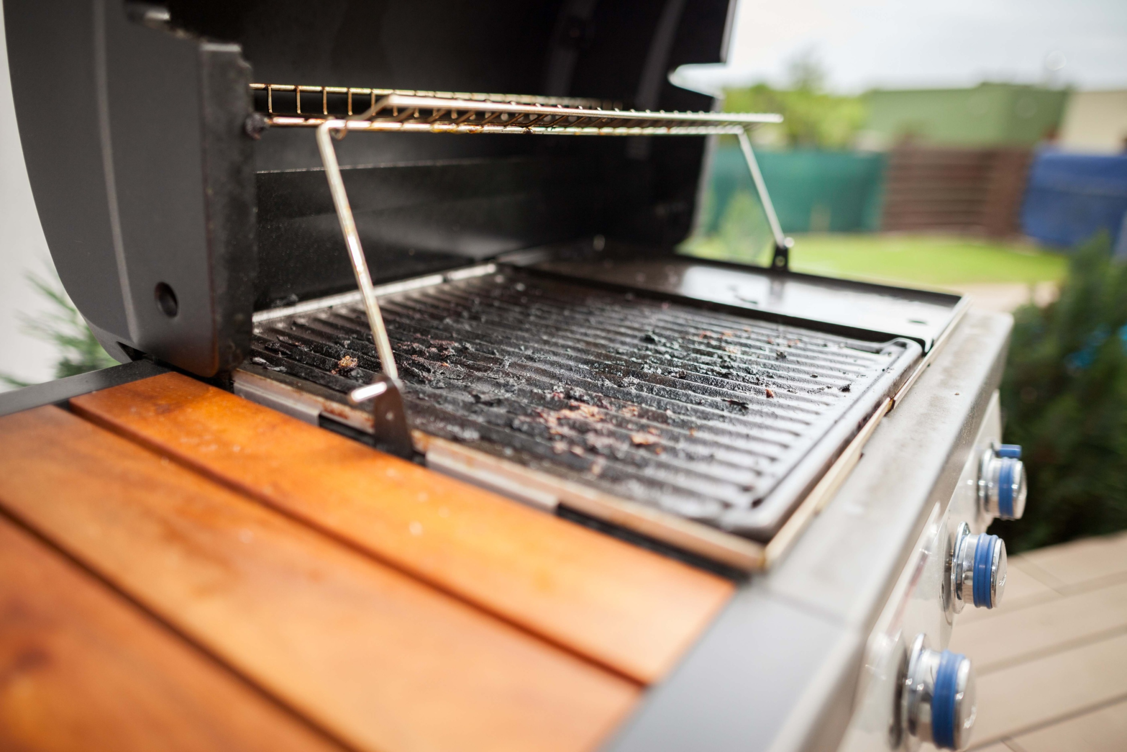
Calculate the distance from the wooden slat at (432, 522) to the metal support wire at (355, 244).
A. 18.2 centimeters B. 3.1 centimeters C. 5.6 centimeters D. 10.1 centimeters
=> A. 18.2 centimeters
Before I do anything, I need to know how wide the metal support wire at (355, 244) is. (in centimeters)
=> 0.6 centimeters
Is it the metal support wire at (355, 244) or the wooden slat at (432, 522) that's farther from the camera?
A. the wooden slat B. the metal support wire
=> B. the metal support wire
